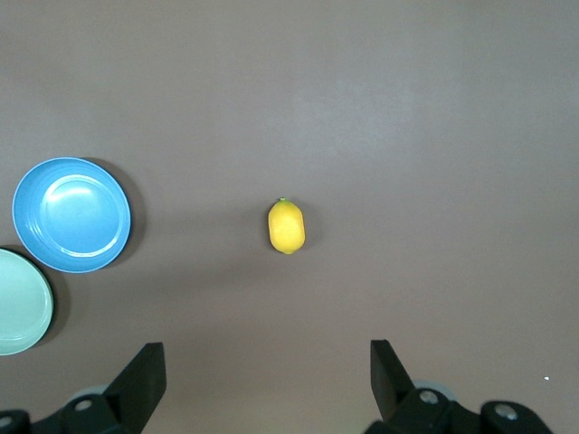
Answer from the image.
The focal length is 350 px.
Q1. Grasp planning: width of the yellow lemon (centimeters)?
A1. 5.5 centimeters

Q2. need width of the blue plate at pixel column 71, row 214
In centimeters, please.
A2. 19.2 centimeters

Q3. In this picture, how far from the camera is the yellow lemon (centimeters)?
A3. 54.6 centimeters

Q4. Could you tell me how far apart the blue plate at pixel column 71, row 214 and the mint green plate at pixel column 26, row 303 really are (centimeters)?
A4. 19.0 centimeters

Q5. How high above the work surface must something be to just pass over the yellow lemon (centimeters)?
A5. 6.4 centimeters

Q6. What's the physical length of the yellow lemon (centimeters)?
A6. 8.9 centimeters

